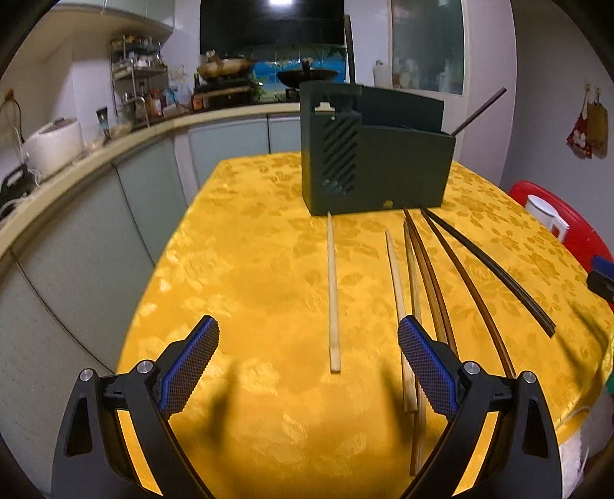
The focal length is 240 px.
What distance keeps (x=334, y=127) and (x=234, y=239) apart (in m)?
0.17

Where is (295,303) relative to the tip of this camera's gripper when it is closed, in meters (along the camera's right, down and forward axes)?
(-0.009, 0.004, 0.057)

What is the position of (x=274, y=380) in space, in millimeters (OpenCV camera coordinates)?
(-20, 81, 137)

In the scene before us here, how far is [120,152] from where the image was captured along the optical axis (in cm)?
49.8

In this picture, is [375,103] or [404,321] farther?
[375,103]

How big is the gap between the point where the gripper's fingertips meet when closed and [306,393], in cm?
5.1

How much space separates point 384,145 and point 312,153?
86 mm

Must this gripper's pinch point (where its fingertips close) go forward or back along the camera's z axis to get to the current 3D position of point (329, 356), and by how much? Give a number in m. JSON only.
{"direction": "forward", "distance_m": 0.019}

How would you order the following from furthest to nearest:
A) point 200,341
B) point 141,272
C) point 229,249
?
point 141,272
point 229,249
point 200,341

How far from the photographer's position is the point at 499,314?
163 millimetres

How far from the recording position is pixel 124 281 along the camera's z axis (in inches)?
22.18

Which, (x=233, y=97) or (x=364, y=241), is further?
(x=233, y=97)

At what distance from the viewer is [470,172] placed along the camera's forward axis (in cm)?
49.3

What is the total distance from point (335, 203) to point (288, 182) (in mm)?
135

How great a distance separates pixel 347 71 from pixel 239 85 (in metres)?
0.75

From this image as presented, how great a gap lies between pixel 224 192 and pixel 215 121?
72.0 cm

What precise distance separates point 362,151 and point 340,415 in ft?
0.83

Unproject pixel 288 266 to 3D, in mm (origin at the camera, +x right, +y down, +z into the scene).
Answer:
(-17, 11, 223)

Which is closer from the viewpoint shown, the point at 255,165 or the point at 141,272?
the point at 255,165

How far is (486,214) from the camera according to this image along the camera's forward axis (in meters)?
0.31

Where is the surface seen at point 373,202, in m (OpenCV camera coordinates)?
(0.087, -0.069, 0.295)

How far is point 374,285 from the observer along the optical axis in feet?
0.66

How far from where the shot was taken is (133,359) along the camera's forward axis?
0.447ft

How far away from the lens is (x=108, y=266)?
48.9 centimetres

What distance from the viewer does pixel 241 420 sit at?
11.4 cm

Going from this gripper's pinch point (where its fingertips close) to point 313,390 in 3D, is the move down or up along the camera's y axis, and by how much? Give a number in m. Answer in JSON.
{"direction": "down", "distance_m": 0.050}

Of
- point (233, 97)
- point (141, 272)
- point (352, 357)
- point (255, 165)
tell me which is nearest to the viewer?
point (352, 357)
